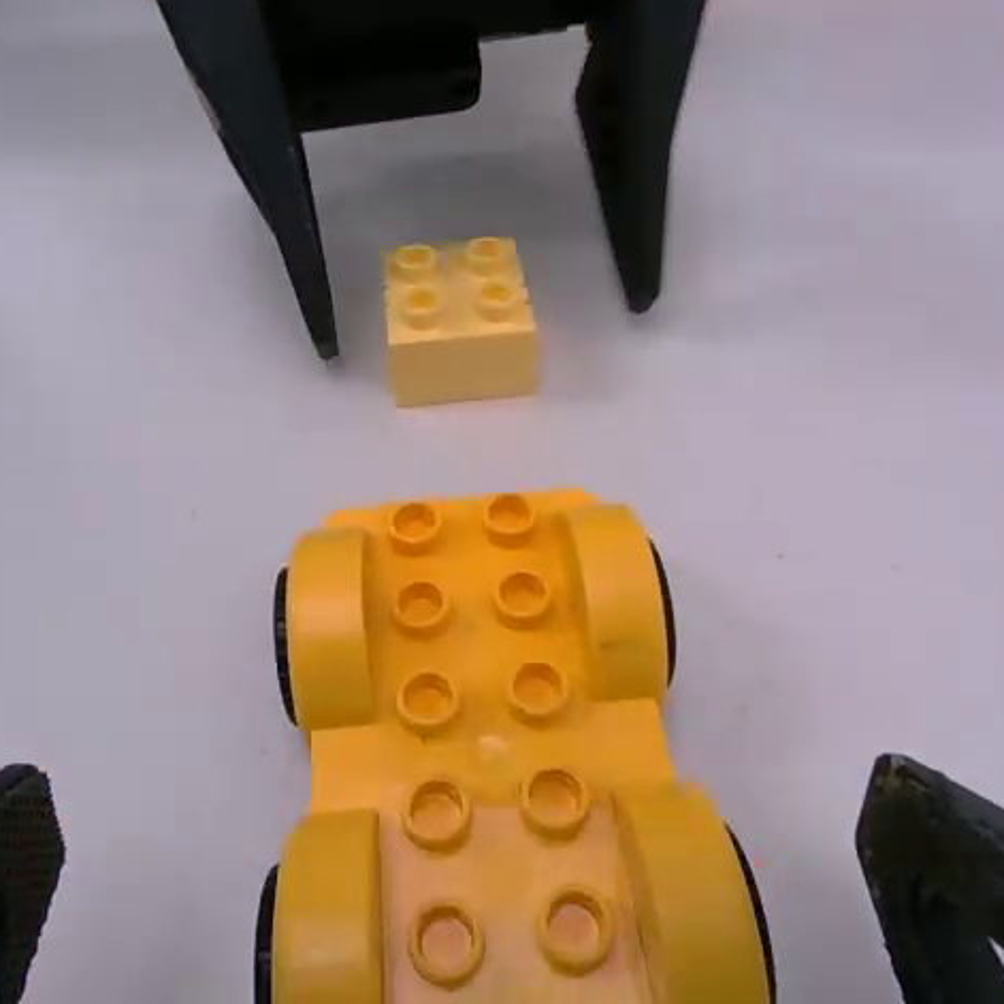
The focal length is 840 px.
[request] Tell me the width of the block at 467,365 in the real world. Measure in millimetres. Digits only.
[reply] 32
